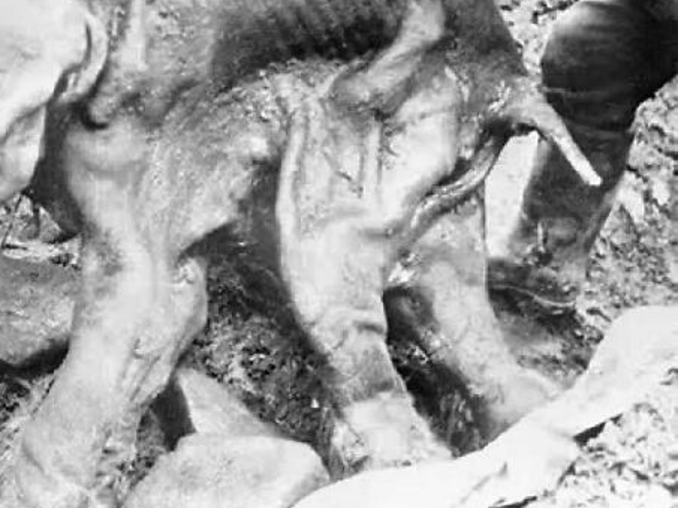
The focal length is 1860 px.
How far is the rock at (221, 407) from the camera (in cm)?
326.2
